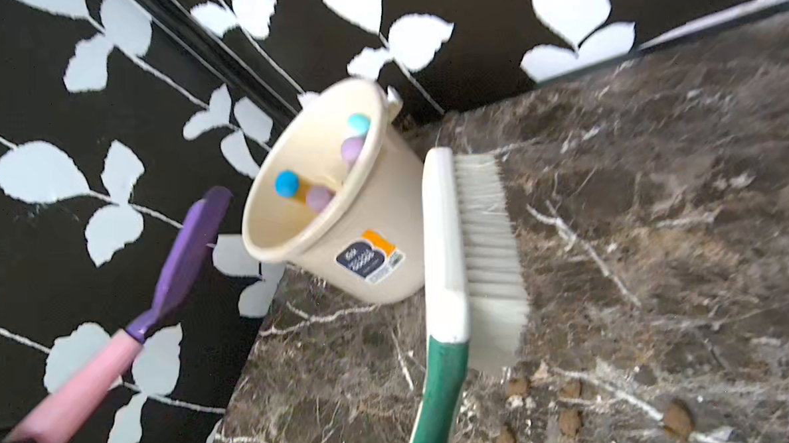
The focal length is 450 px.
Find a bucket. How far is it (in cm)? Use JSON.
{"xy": [358, 245], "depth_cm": 45.3}
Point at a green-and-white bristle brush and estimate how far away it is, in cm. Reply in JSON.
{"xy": [478, 302], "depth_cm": 11.7}
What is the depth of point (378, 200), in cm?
43.9
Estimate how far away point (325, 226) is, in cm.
40.5
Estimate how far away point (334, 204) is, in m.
0.40
